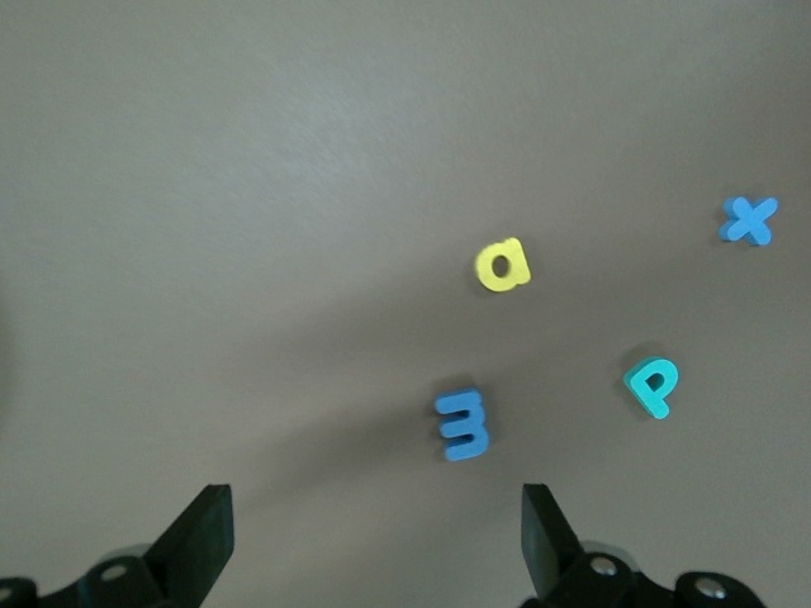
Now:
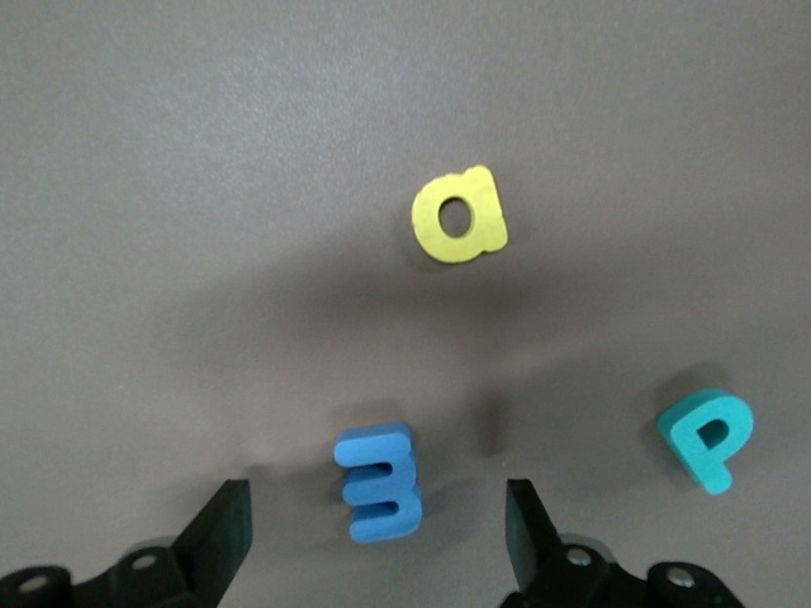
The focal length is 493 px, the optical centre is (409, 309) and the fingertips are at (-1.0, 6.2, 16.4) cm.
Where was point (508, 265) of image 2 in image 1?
[531, 290]
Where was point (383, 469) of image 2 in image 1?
[464, 414]
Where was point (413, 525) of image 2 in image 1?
[484, 447]
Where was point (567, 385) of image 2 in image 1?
[568, 359]
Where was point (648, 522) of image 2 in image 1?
[622, 440]
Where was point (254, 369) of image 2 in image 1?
[383, 358]
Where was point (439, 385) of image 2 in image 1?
[494, 362]
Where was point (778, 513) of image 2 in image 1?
[699, 429]
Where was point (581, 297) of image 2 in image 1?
[573, 306]
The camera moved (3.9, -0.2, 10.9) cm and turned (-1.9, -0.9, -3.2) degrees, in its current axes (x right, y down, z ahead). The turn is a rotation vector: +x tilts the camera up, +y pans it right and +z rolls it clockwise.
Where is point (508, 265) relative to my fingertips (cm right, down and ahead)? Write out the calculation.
Match in image 1: (531, 290)
Lens distortion: small
Corrected for the turn = (531, 290) rotated by (1.9, 0.9, 3.2) degrees = (541, 281)
Disparity in x = 541 − 508 = 33 px
Pixels from centre = 541 − 409 = 132 px
Depth = (focal length × move right − pixels from centre × move ahead) ÷ disparity = (493 × 3.9 − 132 × 10.9) ÷ 33 = (1922.7 − 1438.8) ÷ 33 = 483.9 ÷ 33 = 14.7 cm
Right of the camera = (x − centre x) × depth ÷ focal length = (508 − 409) × 14.7 ÷ 493 = 3.0 cm
Down from the camera = (y − centre y) × depth ÷ focal length = (265 − 309) × 14.7 ÷ 493 = -1.3 cm
Offset = (right, down, depth) − fingertips = (3.0, -1.3, 14.7) − (-1.0, 6.2, 16.4) = (4.0, -7.5, -1.7) cm
Would the fingertips close on that exact spot? no
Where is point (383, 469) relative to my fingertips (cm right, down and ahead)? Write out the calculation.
Match in image 1: (464, 414)
Lens distortion: small
Corrected for the turn = (464, 414) rotated by (1.9, 0.9, 3.2) degrees = (466, 400)
Disparity in x = 466 − 383 = 83 px
Pixels from centre = 466 − 409 = 57 px
Depth = (focal length × move right − pixels from centre × move ahead) ÷ disparity = (493 × 3.9 − 57 × 10.9) ÷ 83 = (1922.7 − 621.3) ÷ 83 = 1301.4 ÷ 83 = 15.7 cm
Right of the camera = (x − centre x) × depth ÷ focal length = (383 − 409) × 15.7 ÷ 493 = -0.8 cm
Down from the camera = (y − centre y) × depth ÷ focal length = (469 − 309) × 15.7 ÷ 493 = 5.1 cm
Offset = (right, down, depth) − fingertips = (-0.8, 5.1, 15.7) − (-1.0, 6.2, 16.4) = (0.2, -1.1, -0.7) cm
Would the fingertips close on that exact spot? maybe
